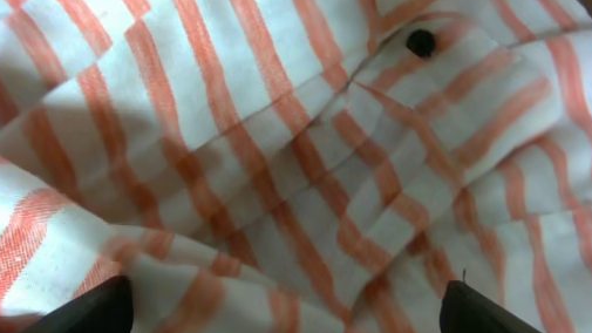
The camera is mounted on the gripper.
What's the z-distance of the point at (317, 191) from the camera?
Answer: 15.8 cm.
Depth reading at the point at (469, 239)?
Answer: 15.7 cm.
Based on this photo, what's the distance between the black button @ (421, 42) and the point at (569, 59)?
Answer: 6.5 cm.
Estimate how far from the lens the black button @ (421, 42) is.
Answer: 17.1 cm.
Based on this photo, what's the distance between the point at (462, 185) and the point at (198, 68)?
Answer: 11.9 cm.
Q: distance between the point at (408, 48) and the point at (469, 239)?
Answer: 8.7 cm.
